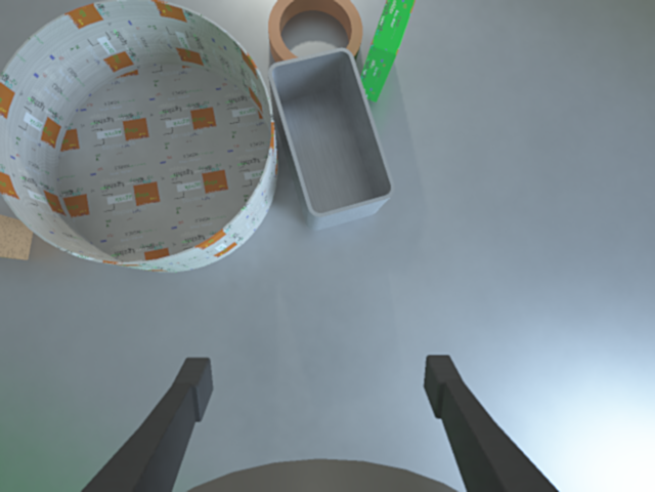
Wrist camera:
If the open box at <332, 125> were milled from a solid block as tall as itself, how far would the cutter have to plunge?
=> 0.070 meters
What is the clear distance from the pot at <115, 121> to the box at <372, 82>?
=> 0.101 meters
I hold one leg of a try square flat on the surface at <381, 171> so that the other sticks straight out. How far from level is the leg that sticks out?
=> 1°
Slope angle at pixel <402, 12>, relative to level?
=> 0°
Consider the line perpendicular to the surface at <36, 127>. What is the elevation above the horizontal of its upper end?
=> 0°
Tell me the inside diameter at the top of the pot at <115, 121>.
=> 0.215 meters
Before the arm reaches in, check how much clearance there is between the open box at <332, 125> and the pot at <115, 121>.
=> 0.007 meters
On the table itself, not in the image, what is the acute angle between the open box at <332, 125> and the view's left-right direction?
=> 73°
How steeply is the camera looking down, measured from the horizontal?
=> 82°
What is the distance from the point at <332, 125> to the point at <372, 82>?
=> 0.059 meters
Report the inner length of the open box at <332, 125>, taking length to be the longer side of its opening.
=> 0.139 meters
